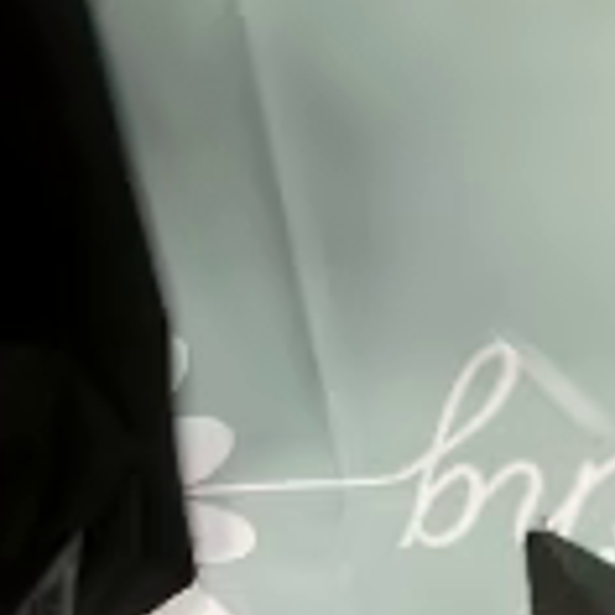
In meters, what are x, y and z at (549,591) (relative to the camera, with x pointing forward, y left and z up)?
(0.182, -0.037, -0.044)

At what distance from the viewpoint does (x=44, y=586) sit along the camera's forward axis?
6.68 inches

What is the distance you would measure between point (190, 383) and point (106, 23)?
0.254ft

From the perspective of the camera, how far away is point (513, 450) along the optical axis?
0.747 feet

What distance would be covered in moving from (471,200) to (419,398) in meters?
0.041

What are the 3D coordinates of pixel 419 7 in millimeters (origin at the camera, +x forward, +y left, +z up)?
(214, -20, 53)

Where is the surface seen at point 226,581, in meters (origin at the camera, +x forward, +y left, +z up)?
(0.269, 0.018, -0.062)

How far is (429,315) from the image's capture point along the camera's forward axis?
0.750 ft

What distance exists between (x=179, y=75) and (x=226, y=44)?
13 mm

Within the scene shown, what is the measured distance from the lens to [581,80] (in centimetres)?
20.4

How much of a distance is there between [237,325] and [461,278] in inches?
2.00

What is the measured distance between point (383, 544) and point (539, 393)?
5.0cm

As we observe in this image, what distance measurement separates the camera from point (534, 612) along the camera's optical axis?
0.192m

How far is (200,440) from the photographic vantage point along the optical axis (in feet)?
0.857

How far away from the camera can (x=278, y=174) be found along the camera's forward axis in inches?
9.27

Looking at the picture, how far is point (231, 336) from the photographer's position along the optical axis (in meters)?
0.250

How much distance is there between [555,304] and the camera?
0.710ft

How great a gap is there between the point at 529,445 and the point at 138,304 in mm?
85
